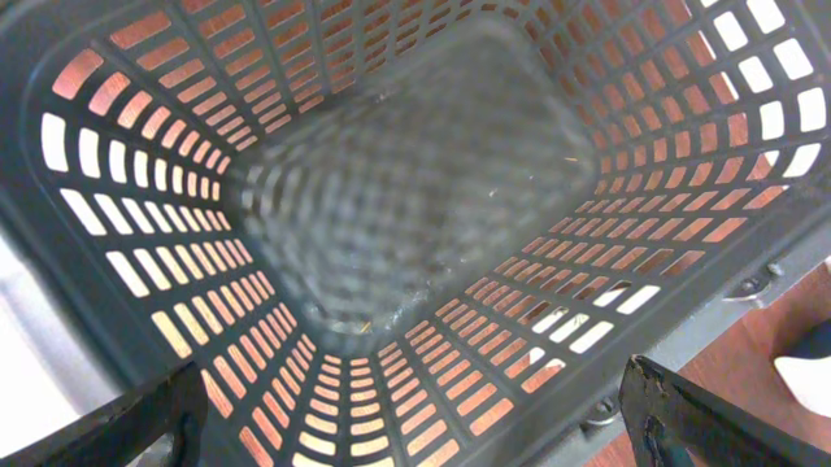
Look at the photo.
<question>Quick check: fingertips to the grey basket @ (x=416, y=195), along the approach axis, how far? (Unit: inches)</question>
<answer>13.5 in</answer>
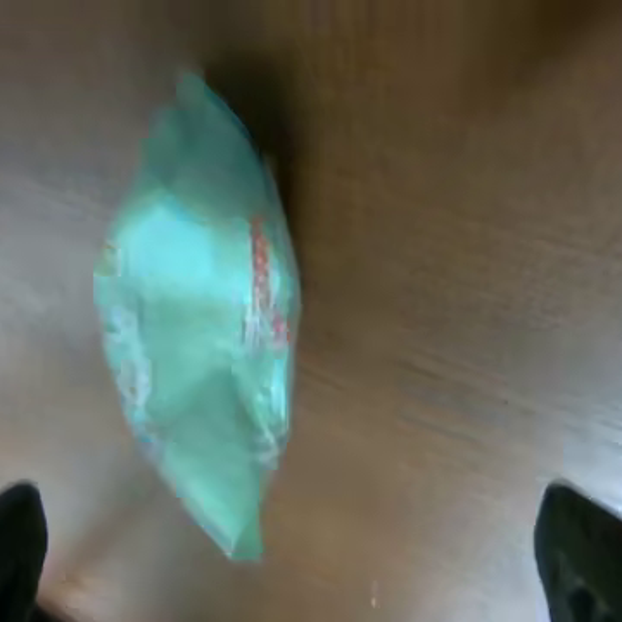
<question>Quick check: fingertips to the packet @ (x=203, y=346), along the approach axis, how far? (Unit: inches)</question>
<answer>2.0 in</answer>
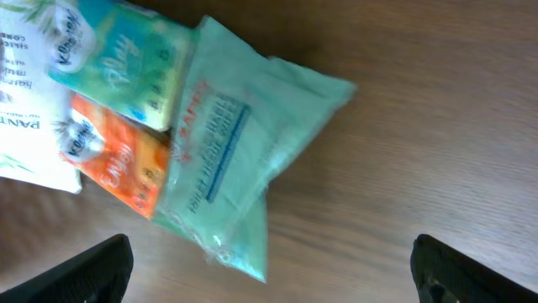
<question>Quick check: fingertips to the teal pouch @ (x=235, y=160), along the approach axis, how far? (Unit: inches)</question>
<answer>1.6 in</answer>
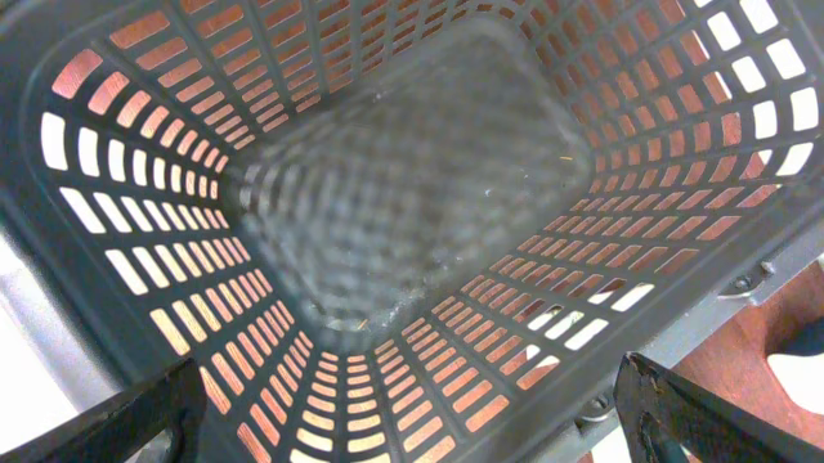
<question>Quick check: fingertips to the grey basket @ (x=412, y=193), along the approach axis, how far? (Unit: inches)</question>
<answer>13.5 in</answer>
